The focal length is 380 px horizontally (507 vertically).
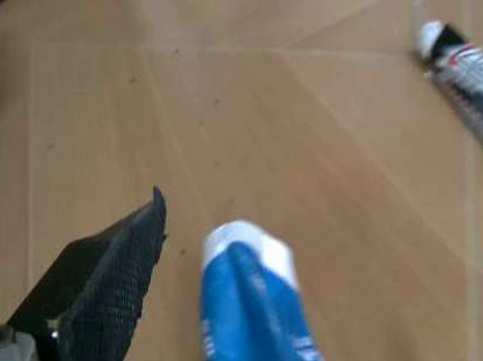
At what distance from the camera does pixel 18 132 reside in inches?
18.45

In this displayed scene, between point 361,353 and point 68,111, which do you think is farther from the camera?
point 68,111

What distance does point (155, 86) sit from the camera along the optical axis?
1.506 ft

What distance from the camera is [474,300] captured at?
0.716 feet

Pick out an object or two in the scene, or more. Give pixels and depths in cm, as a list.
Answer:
- blue-white packet (260,352): 17.7 cm

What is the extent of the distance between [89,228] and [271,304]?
0.216 m

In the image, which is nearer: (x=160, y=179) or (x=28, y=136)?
(x=160, y=179)

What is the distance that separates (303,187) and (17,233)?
0.870 ft

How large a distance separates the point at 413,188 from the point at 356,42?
0.183m

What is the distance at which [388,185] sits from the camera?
0.942 feet

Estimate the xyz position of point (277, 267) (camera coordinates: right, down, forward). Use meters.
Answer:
(0.021, 0.037, 0.210)

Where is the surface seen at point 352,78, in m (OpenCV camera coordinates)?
(0.116, -0.080, 0.379)

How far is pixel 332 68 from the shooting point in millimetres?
396

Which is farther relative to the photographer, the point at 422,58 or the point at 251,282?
the point at 422,58

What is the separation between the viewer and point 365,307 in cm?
23.4

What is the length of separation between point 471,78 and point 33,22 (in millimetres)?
659

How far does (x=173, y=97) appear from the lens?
17.11 inches

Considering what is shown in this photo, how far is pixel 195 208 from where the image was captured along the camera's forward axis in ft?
1.070
